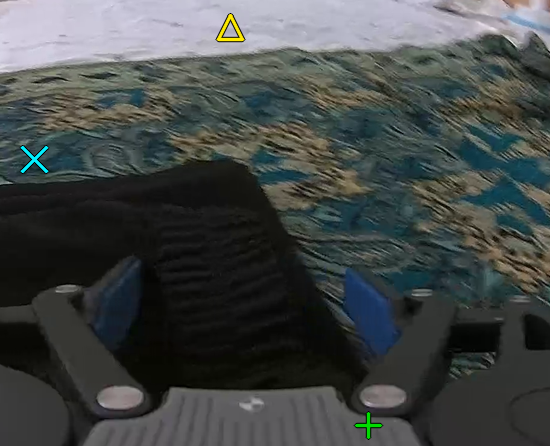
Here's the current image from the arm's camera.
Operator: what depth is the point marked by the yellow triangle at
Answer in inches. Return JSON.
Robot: {"estimate_in": 22.8}
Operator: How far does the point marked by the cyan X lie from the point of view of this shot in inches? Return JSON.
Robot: {"estimate_in": 10.3}
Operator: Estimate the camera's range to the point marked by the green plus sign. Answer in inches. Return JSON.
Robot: {"estimate_in": 2.2}
